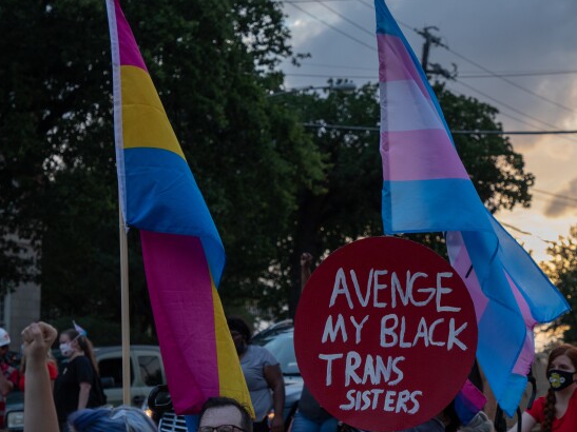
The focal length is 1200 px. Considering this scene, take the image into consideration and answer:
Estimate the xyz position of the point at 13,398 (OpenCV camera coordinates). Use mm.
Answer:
(-3374, 2247, 14821)

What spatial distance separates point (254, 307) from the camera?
53.0 meters

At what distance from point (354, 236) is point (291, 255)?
10.0ft

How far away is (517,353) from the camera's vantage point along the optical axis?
6.35m

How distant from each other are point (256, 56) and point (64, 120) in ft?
22.8

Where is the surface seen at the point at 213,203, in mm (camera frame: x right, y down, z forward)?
(-1518, -245, 24450)

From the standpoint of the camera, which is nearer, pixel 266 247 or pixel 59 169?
pixel 59 169

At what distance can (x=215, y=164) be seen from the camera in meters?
25.7

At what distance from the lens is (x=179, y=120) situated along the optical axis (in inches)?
969

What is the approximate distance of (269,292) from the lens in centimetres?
4876

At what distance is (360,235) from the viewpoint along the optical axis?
48.4 meters

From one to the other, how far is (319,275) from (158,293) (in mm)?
1840

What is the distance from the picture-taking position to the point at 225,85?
82.0 feet

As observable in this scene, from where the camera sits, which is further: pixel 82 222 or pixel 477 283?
pixel 82 222

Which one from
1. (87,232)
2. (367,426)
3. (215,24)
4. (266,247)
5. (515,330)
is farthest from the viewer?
(266,247)

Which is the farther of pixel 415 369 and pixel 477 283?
pixel 477 283

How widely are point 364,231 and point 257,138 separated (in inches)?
968

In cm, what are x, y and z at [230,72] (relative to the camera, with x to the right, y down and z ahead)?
(-122, -304, 2549)

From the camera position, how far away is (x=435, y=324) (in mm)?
4703

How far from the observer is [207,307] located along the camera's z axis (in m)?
6.46

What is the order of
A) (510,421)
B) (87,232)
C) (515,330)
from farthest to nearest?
(87,232), (510,421), (515,330)

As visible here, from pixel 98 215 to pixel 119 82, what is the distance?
1804 centimetres

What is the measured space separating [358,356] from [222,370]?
5.38ft
